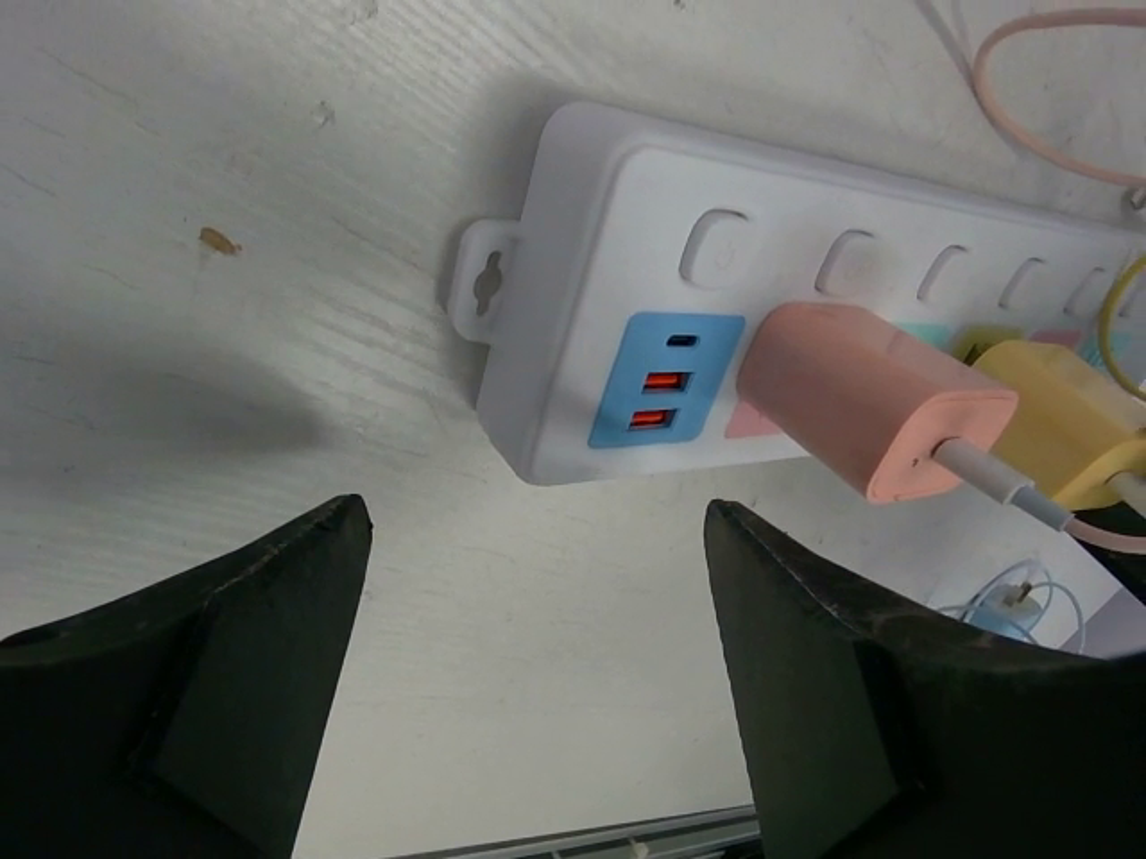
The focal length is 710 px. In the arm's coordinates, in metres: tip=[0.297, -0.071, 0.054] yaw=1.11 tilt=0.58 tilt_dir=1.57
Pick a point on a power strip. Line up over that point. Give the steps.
Power strip: pixel (618, 303)
Going straight down, the gripper lands at: (461, 423)
Offset right in the image: about 0.023 m
Offset up in the image: about 0.042 m
Image right, in the arm's axes = (cos(yaw), sin(yaw)) = (cos(1.11), sin(1.11)) = (0.445, 0.896)
Image up, in the arm's axes = (-sin(yaw), cos(yaw)) = (-0.896, 0.445)
Move = offset right * image right + offset up * image up = 0.023 * (0.445, 0.896) + 0.042 * (-0.896, 0.445) = (-0.027, 0.039) m
New position = tip + move = (0.297, -0.071) + (-0.027, 0.039) = (0.270, -0.032) m
Length of the move = sqrt((-0.027)^2 + 0.039^2) = 0.047 m
Lined up before the move (within 0.02 m)? 0.047 >= 0.02, so no
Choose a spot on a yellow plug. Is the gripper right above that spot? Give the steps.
Yellow plug: pixel (1077, 433)
Going straight down, the gripper lands at: (461, 423)
Offset right in the image: about 0.139 m
Offset up in the image: about -0.005 m
Image right, in the arm's axes = (cos(yaw), sin(yaw)) = (cos(1.11), sin(1.11)) = (0.445, 0.896)
Image up, in the arm's axes = (-sin(yaw), cos(yaw)) = (-0.896, 0.445)
Move = offset right * image right + offset up * image up = 0.139 * (0.445, 0.896) + (-0.005) * (-0.896, 0.445) = (0.066, 0.122) m
New position = tip + move = (0.297, -0.071) + (0.066, 0.122) = (0.363, 0.051) m
Length of the move = sqrt(0.066^2 + 0.122^2) = 0.139 m
Lined up (within 0.02 m)? 0.139 >= 0.02, so no
